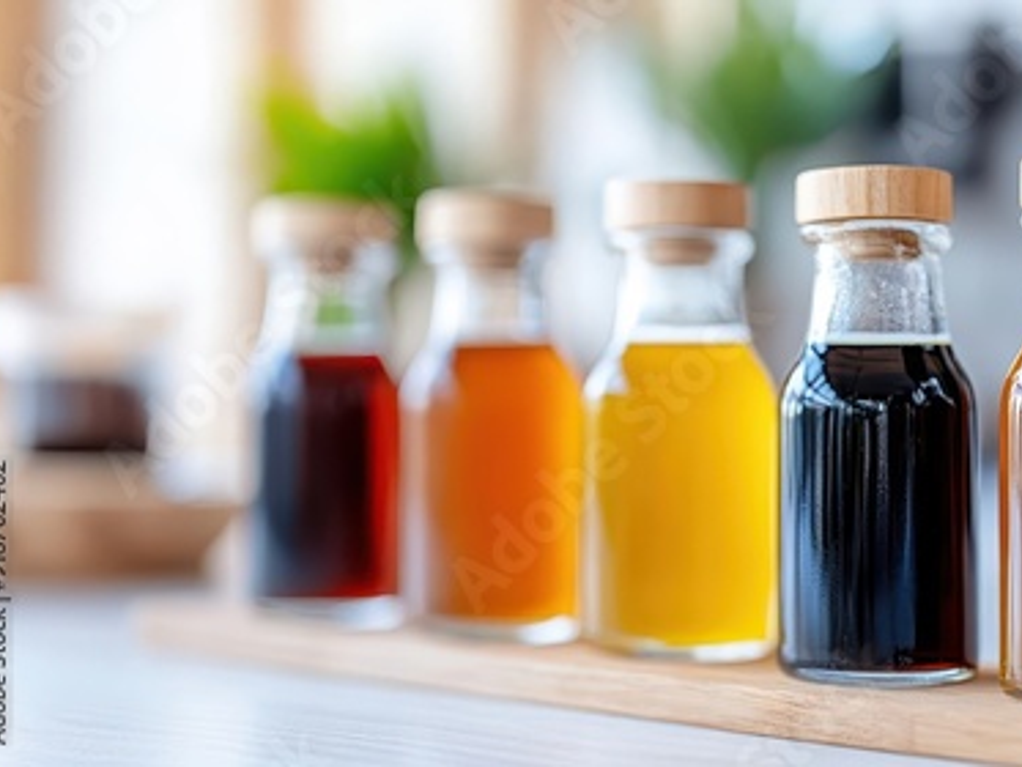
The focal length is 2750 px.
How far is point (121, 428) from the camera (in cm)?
124.7
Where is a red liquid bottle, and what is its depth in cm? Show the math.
Position in the image: (327, 412)
Edge pixels: (321, 198), (327, 614)
Size in pixels = sqrt((327 - 321)^2 + (614 - 198)^2) = 416 px
True size: about 13.9 cm
Depth = focal length * true size / size in pixels = 2750 * 13.9 / 416 = 91.9 cm
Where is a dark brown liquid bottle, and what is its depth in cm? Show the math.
Position in the image: (875, 442)
Edge pixels: (875, 168), (880, 683)
Size in pixels = sqrt((880 - 875)^2 + (683 - 168)^2) = 515 px
True size: about 13.7 cm
Depth = focal length * true size / size in pixels = 2750 * 13.7 / 515 = 73.2 cm
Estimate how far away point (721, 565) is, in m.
0.79
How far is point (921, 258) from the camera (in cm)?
74.5
